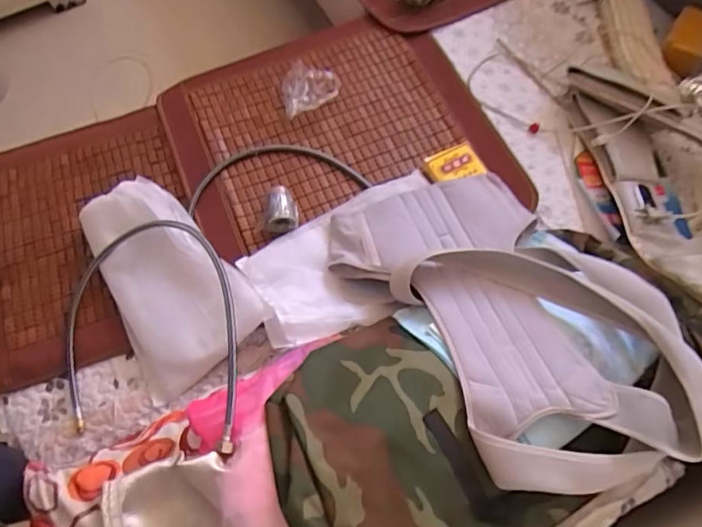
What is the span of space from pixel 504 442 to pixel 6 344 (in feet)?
2.442

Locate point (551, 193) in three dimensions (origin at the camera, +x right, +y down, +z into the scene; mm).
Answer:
(361, -128, 936)

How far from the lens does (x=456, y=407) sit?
65.4cm

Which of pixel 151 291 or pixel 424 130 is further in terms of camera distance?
pixel 424 130

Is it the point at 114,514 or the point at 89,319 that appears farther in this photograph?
the point at 89,319

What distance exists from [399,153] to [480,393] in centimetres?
47.9

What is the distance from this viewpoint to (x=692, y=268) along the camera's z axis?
76.0 centimetres

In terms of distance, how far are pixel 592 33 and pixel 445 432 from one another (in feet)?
3.033

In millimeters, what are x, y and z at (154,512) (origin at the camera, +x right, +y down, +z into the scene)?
(-237, 297, 641)

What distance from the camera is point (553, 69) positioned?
3.437 feet

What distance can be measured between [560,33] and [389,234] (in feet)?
2.104

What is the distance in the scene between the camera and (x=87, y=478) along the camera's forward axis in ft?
2.237

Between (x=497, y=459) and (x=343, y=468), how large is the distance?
178 millimetres

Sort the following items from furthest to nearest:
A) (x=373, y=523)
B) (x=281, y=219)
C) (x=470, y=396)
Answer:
(x=281, y=219) > (x=470, y=396) > (x=373, y=523)

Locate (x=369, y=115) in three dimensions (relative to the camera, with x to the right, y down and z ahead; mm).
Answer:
(36, -292, 999)

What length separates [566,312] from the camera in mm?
744

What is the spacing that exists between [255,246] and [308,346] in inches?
9.21

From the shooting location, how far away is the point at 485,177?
91.2 centimetres

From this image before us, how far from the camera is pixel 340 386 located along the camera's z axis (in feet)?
2.180

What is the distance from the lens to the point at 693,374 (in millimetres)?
670

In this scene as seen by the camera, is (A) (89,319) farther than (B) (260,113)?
No

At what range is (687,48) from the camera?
1.003m

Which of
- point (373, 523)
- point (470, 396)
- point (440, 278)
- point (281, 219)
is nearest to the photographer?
point (373, 523)
